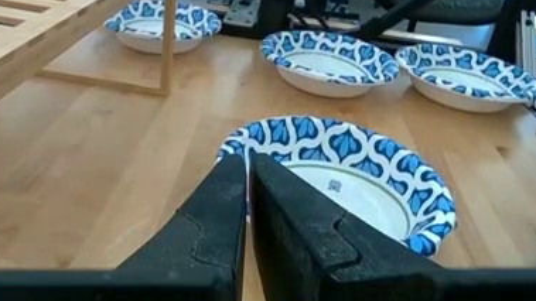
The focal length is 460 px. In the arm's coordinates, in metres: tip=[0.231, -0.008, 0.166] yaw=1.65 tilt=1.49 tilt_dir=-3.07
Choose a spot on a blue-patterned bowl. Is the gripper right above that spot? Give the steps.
Blue-patterned bowl: at (371, 175)
Going straight down, the gripper lands: below the image
Error right in the image ~ 0.147 m
Error up in the image ~ 0.251 m
Image right, in the arm's axes = (cos(yaw), sin(yaw)) = (cos(1.65), sin(1.65)) = (-0.079, 0.997)
Image up, in the arm's axes = (-sin(yaw), cos(yaw)) = (-0.997, -0.079)
Move = error right * image right + error up * image up = 0.147 * (-0.079, 0.997) + 0.251 * (-0.997, -0.079) = (-0.262, 0.127) m
Target = tip + move = (0.231, -0.008) + (-0.262, 0.127) = (-0.031, 0.119) m
Length of the move = sqrt((-0.262)**2 + 0.127**2) = 0.291 m
Lined up (within 0.02 m)? 0.291 >= 0.02, so no
